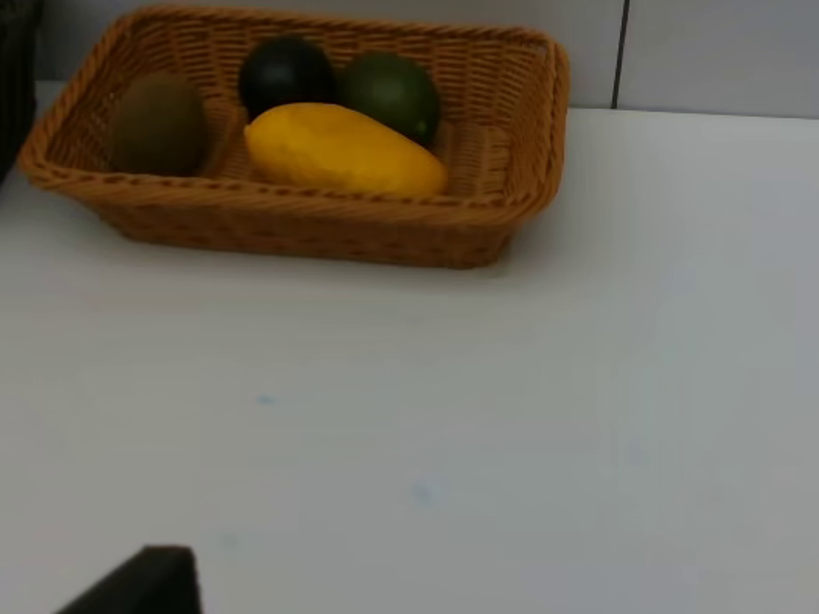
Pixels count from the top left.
the orange-tan wicker basket seen at (502, 78) depth from viewpoint:
64.6 cm
the orange-tan wicker basket seen at (502, 78) length estimate:
29.7 cm
the yellow mango depth:
53.7 cm
the yellow mango long side:
11.3 cm
distance from camera to the kiwi:
55.3 cm
